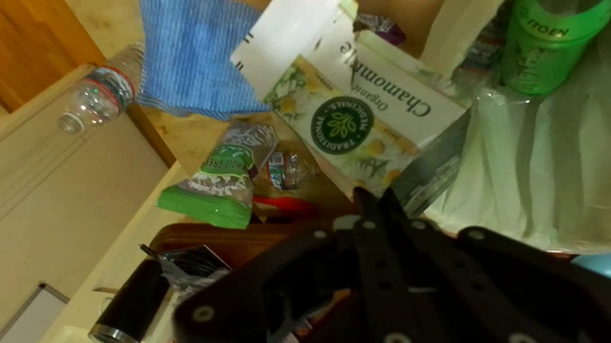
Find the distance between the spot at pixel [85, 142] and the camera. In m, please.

Depth: 1.777 meters.

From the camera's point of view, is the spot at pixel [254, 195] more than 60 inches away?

no

